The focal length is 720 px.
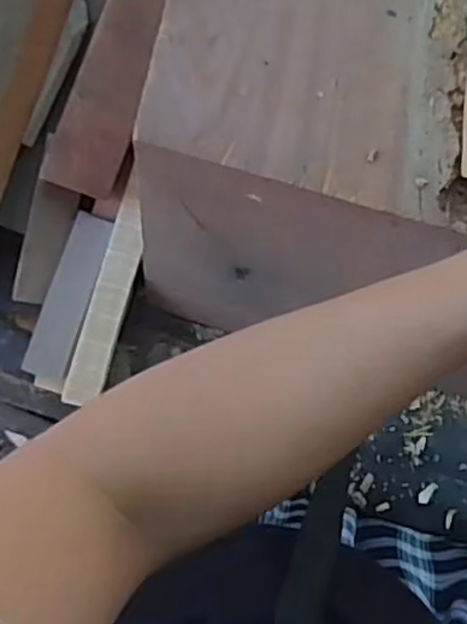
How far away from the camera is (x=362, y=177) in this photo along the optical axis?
436 millimetres

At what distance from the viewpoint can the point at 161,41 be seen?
1.460ft

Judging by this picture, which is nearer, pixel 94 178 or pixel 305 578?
pixel 305 578

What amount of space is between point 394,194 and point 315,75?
0.287ft

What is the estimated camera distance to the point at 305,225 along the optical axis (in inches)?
19.06

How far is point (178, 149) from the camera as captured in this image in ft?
1.49

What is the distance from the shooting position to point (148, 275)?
23.34 inches

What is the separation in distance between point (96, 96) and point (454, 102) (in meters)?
0.27

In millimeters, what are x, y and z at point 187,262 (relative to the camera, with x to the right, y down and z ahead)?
(-32, -39, 558)

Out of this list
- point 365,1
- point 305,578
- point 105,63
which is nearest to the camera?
point 305,578

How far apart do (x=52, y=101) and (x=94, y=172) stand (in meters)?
0.07

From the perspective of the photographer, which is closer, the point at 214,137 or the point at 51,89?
the point at 214,137

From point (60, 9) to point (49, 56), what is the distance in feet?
0.12

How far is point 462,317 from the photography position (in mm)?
277

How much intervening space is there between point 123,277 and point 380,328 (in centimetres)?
34.8

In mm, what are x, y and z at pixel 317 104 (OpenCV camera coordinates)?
(52, -129, 437)

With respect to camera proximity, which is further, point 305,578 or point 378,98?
point 378,98

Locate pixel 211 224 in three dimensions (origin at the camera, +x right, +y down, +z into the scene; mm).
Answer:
(-13, -62, 512)

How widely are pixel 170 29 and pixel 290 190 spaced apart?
122mm

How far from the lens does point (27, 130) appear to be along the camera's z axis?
58.8 centimetres

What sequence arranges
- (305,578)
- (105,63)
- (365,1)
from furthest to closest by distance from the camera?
1. (105,63)
2. (365,1)
3. (305,578)

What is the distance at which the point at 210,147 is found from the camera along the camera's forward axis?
0.45 meters

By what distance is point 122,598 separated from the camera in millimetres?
260
